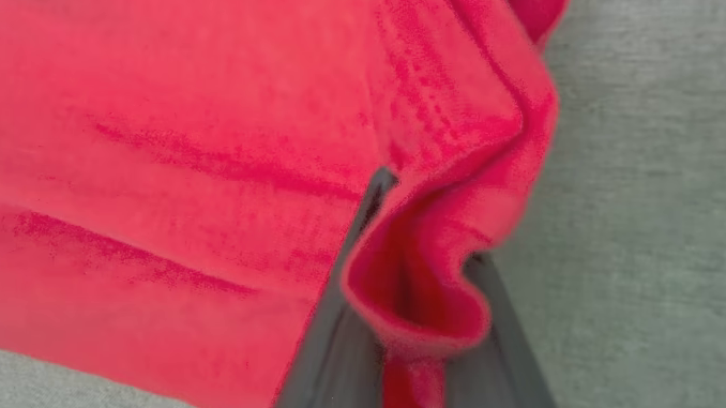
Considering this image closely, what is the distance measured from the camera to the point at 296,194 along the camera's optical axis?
0.14 m

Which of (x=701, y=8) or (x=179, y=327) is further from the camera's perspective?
(x=179, y=327)

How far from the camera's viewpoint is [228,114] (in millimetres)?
149

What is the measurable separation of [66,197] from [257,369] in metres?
0.08

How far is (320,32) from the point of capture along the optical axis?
0.14 m

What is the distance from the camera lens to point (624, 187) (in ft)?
0.37

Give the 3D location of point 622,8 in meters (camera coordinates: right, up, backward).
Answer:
(0.056, 0.043, -0.106)

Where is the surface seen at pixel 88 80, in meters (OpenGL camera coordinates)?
(-0.085, 0.039, -0.167)

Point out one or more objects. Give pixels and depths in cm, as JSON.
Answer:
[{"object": "garment", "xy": [152, 123], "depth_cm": 16.1}]

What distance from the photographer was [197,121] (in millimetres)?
154

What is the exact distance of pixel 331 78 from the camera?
135 millimetres

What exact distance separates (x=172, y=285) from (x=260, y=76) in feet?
0.23

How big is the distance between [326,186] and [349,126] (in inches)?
0.69

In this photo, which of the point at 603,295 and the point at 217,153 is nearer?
the point at 603,295

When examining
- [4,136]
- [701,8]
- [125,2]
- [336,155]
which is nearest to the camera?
[701,8]

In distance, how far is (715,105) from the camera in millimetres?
102

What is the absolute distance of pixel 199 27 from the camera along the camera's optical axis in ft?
0.49

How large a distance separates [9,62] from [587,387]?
20.2cm
